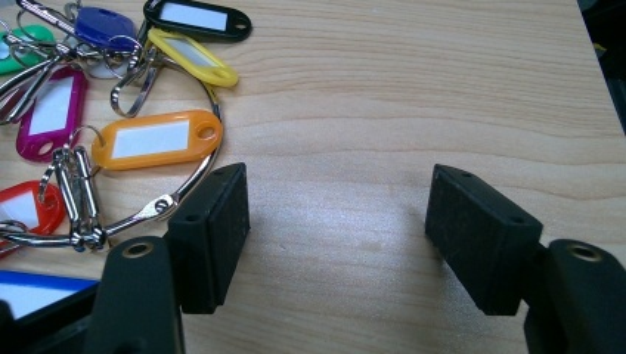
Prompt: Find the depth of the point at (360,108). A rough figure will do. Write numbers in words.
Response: thirteen centimetres

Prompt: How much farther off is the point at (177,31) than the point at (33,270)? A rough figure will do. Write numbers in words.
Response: four centimetres

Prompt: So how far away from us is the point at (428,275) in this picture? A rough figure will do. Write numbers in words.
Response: ten centimetres

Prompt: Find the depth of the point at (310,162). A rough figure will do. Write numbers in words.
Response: twelve centimetres

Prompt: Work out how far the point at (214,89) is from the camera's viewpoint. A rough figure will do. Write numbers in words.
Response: fourteen centimetres

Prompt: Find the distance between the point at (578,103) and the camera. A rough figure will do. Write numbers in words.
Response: fourteen centimetres

